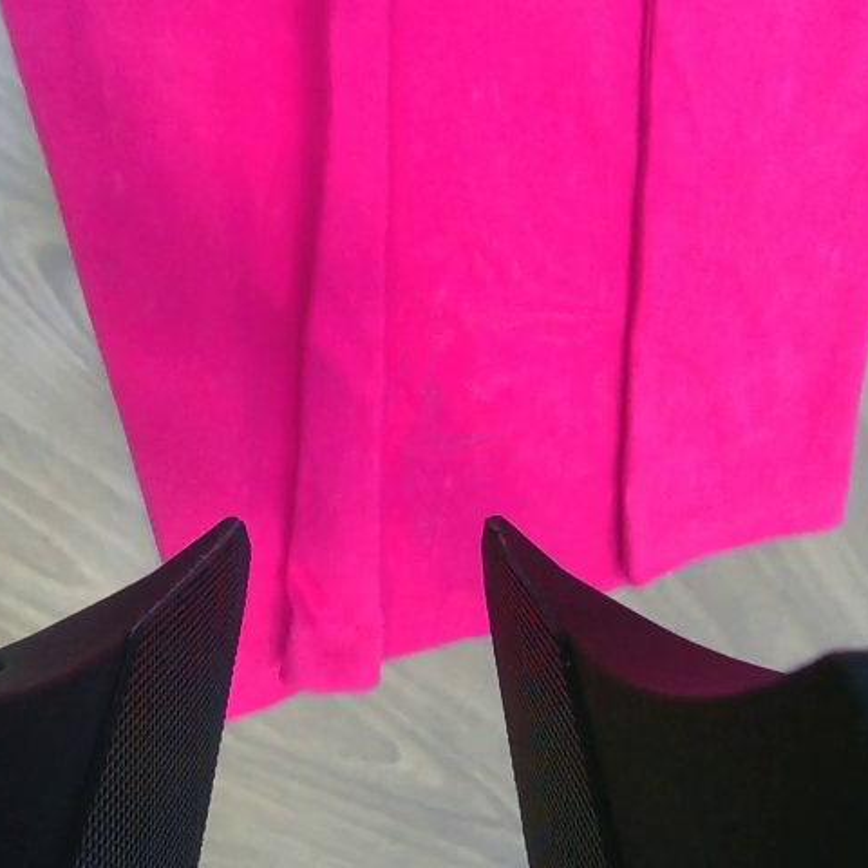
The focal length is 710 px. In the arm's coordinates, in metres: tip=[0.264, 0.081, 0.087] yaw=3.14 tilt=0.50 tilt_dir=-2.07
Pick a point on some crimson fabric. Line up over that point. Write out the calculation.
Crimson fabric: pixel (434, 266)
Where the gripper would land: (308, 406)
Offset right in the image ≈ 0.040 m
Offset up in the image ≈ 0.038 m
Image right, in the arm's axes = (cos(yaw), sin(yaw)) = (cos(3.14), sin(3.14)) = (-1.000, 0.002)
Image up, in the arm's axes = (-sin(yaw), cos(yaw)) = (-0.002, -1.000)
Move = offset right × image right + offset up × image up = 0.040 × (-1.000, 0.002) + 0.038 × (-0.002, -1.000) = (-0.040, -0.038) m
New position = tip + move = (0.264, 0.081) + (-0.040, -0.038) = (0.224, 0.043) m
Length of the move = √((-0.040)² + (-0.038)²) = 0.055 m
Lined up to begin with (within 0.02 m)? 0.055 ≥ 0.02, so no
